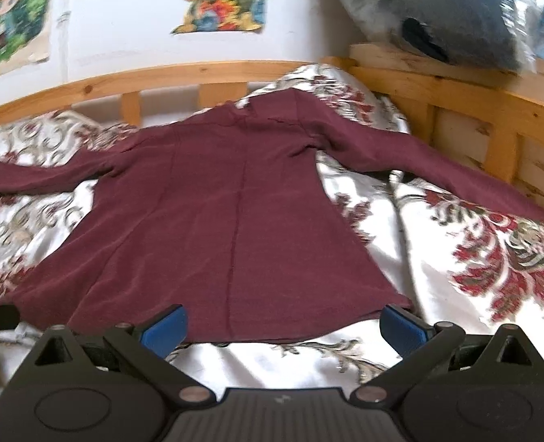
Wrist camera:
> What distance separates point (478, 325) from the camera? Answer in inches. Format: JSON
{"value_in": 6.9}
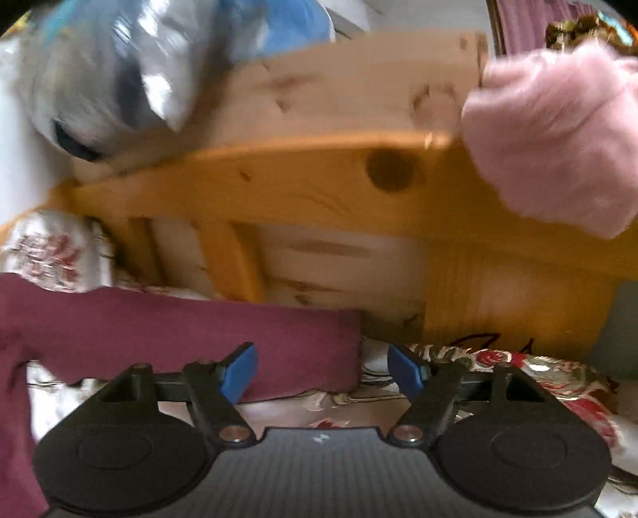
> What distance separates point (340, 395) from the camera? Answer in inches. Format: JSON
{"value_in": 7.7}
